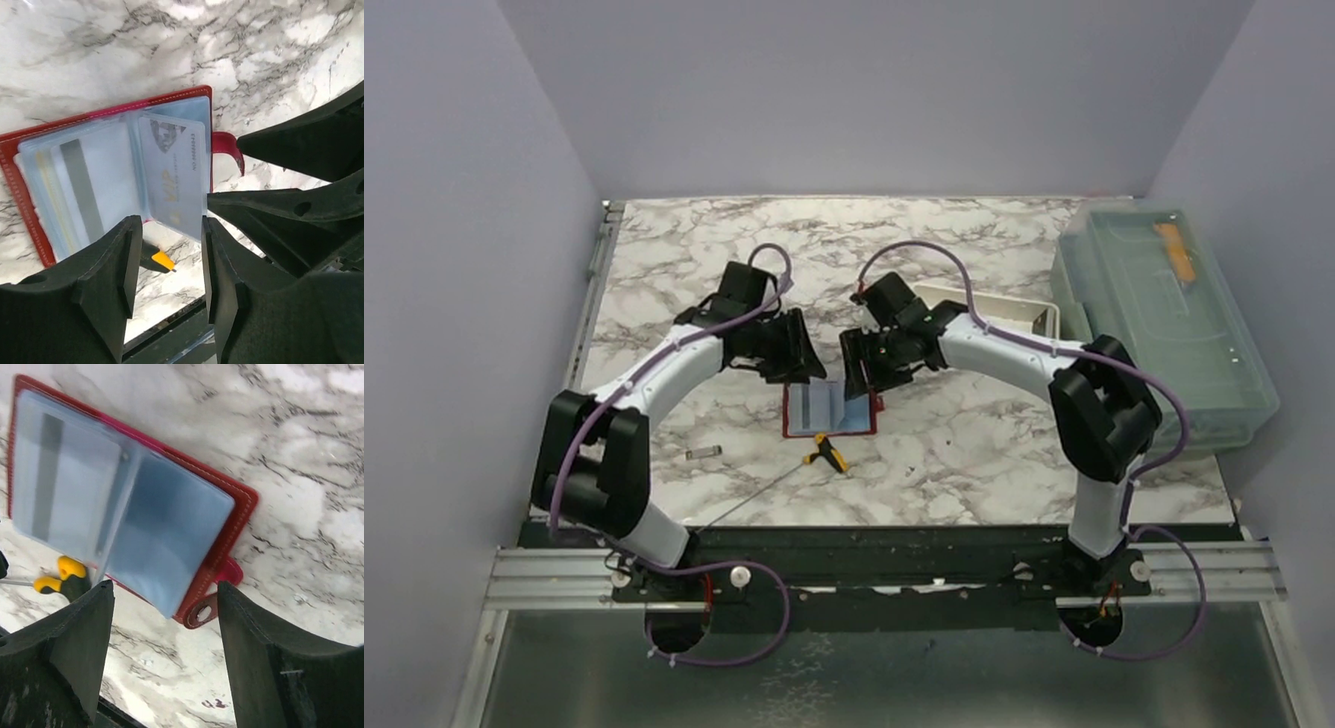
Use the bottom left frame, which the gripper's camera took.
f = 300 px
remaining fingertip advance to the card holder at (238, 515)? 34 mm.
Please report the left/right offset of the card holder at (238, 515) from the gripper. 39 mm right.
